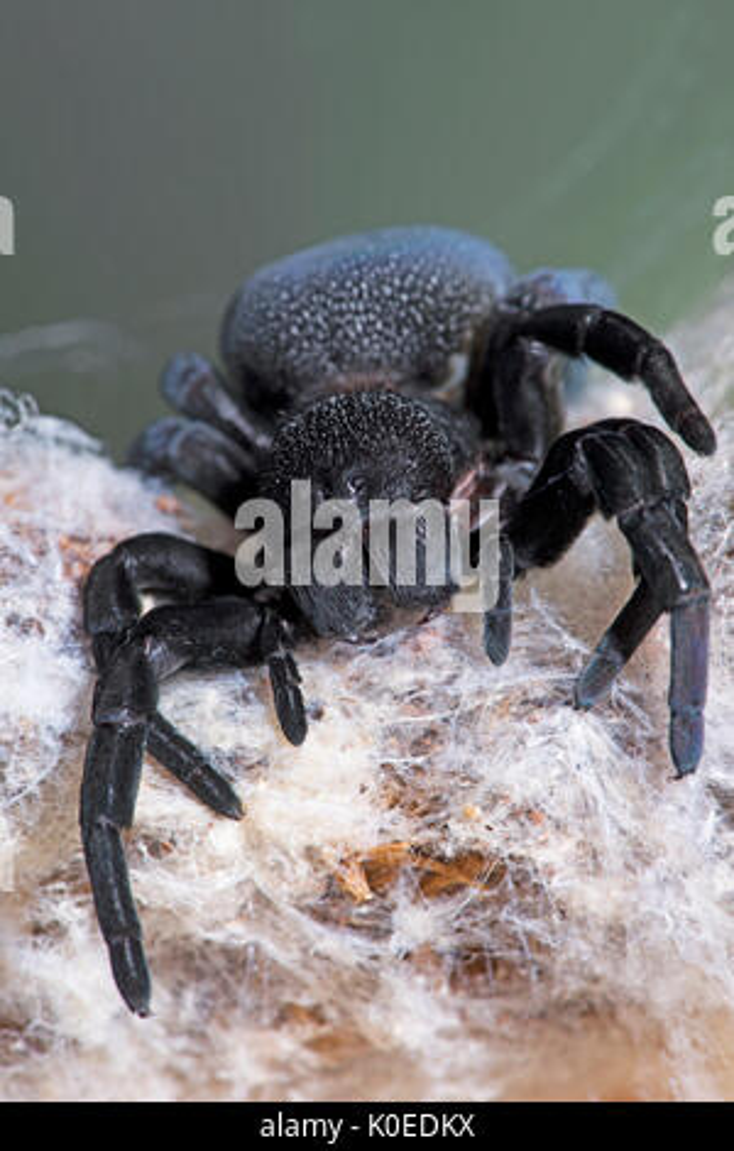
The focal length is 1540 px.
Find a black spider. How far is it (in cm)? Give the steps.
Location: (382, 427)
Edge pixels: (81, 794), (625, 317)
Size in pixels = √((625 - 81)² + (794 - 317)²) = 724 px
Actual size ≈ 1.8 cm
Depth = focal length · actual size / size in pixels = 1540 · 1.8 / 724 = 3.8 cm
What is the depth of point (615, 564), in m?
0.04
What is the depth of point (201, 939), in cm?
3.3
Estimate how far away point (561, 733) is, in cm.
3.1
